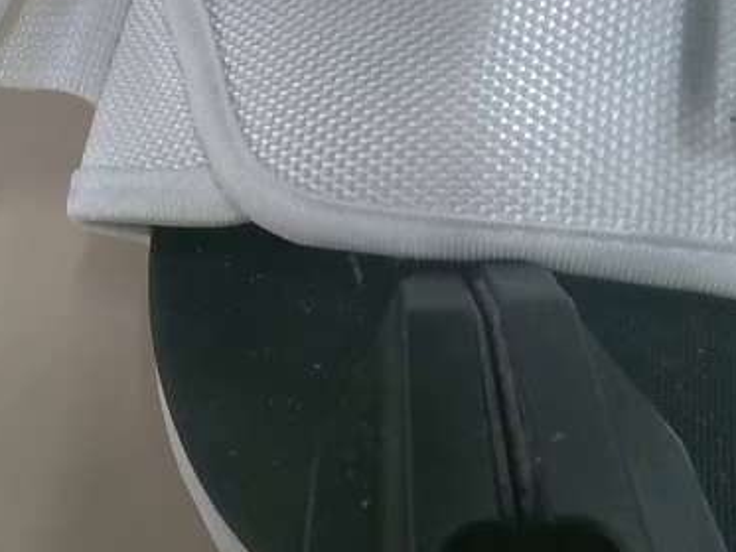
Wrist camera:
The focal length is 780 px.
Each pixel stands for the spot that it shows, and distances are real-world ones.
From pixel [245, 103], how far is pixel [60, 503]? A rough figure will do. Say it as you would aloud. Three inches
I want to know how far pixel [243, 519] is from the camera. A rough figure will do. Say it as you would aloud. Four inches
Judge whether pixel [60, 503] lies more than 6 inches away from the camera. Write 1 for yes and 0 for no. 0
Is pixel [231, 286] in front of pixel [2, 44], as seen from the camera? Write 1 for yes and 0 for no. 1
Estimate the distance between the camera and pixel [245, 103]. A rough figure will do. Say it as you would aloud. Four inches
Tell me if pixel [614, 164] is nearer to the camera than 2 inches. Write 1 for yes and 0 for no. 0
